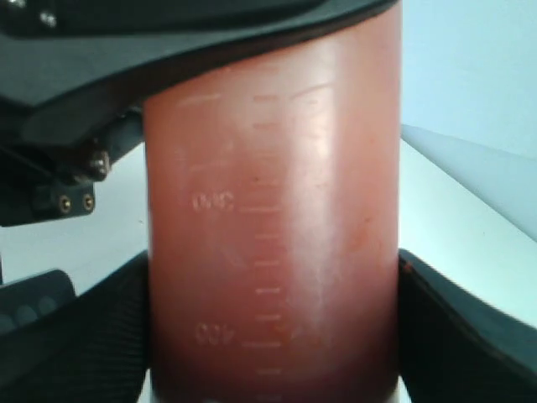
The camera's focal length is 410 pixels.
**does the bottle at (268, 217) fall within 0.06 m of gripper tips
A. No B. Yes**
B

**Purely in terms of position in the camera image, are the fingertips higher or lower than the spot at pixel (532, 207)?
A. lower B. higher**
A

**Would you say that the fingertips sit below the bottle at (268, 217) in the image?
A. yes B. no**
A

